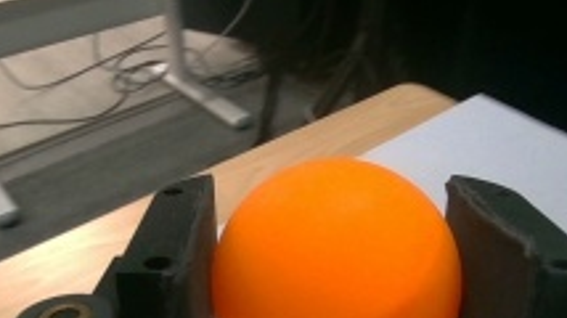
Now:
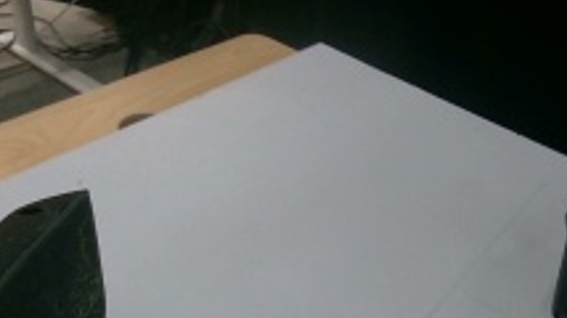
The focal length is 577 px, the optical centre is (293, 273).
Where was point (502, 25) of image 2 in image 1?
out of view
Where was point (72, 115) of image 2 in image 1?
[241, 173]
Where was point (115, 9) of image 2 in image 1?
[259, 38]
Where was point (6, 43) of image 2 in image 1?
[160, 74]
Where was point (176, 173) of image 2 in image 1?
hidden
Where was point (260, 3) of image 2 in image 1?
[402, 32]
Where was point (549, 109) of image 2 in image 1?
out of view
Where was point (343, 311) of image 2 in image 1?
out of view
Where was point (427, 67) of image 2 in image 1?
out of view
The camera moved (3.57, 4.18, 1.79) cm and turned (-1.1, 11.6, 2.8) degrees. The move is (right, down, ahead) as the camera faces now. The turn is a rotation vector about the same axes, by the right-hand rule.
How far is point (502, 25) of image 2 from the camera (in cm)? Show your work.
In image 1: out of view, so can't triangulate
Depth by eye ≈ 122.1 cm
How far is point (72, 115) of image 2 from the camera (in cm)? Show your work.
In image 1: (241, 173)
Lens distortion: small
Corrected for the turn = (241, 173) rotated by (1.1, -11.6, -2.8) degrees = (114, 163)
Parallax in y = 163 - 115 = 48 px
Pixels from centre = 163 - 273 = -110 px
Depth = (focal length × move down - pixels from centre × move ahead) / parallax = (577 × 4.18 - (-110) × 1.79) / 48 = (2411.86 - (-196.9)) / 48 = 2608.76 / 48 = 54.3 cm
